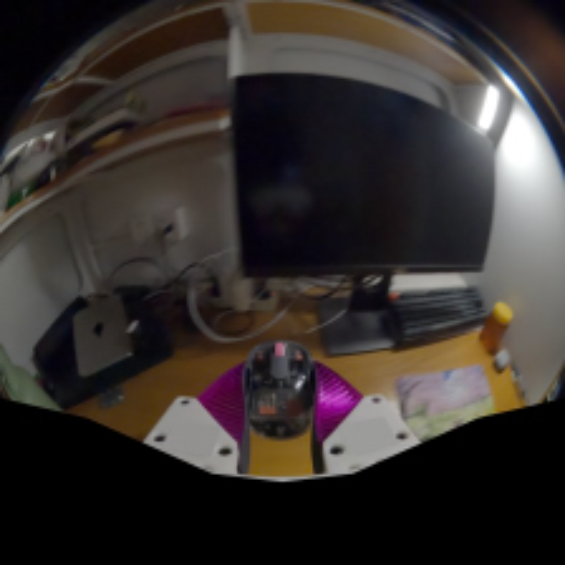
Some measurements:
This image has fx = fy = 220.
greater camera distance (the point at <230, 228>, the point at <316, 208>): The point at <230, 228>.
Euclidean distance the point at <99, 263> to the point at <407, 218>: 93 centimetres.
estimated depth of the point at <407, 218>: 31 centimetres.
est. distance the point at <316, 208> to the point at <412, 187>: 17 centimetres.
the point at <99, 263> depth (from camera): 59 centimetres.
estimated depth of the point at <296, 185>: 29 centimetres.
distance the point at <208, 298> to the point at <296, 185>: 40 centimetres.
